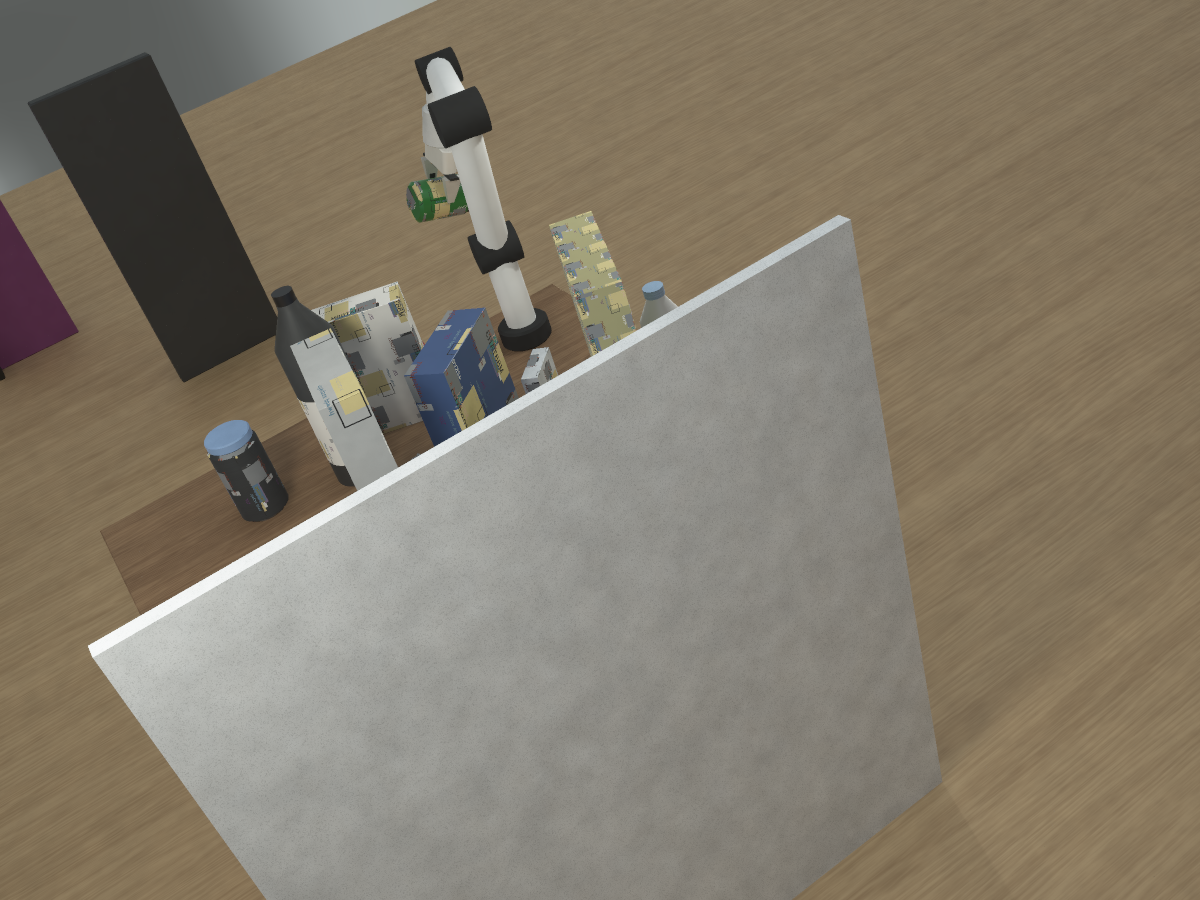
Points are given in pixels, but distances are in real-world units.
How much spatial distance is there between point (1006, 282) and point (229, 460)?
75.82 inches

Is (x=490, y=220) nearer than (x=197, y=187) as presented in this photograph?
Yes

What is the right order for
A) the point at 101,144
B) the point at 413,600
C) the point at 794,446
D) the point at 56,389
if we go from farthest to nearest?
1. the point at 56,389
2. the point at 101,144
3. the point at 794,446
4. the point at 413,600

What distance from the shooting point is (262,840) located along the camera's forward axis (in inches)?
49.21

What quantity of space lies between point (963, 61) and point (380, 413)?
2.834 meters

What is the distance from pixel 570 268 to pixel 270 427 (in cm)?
196.4

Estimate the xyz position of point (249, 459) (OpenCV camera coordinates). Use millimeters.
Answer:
(-499, 14, 1768)

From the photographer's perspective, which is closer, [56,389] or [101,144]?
[101,144]

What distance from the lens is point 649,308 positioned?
1.738 metres

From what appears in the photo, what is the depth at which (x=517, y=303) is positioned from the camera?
198.7cm

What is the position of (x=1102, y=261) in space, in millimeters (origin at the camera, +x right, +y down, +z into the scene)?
(1166, -437, 2884)

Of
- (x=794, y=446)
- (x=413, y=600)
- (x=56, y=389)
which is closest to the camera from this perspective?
(x=413, y=600)

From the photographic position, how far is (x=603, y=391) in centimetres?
125.4

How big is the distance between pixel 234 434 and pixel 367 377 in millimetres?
219

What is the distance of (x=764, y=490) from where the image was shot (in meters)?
1.433

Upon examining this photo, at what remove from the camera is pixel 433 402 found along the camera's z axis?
1620mm

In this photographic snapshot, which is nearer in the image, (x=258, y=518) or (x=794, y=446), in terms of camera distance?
(x=794, y=446)

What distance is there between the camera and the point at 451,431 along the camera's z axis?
164.4 cm

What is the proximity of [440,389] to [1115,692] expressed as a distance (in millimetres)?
1154

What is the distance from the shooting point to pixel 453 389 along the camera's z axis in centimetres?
160.5

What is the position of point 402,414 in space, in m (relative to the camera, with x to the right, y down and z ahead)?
(-0.305, -0.055, 1.919)

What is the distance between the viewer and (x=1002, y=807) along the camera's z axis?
5.992 feet

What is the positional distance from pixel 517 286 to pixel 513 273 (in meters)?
0.024
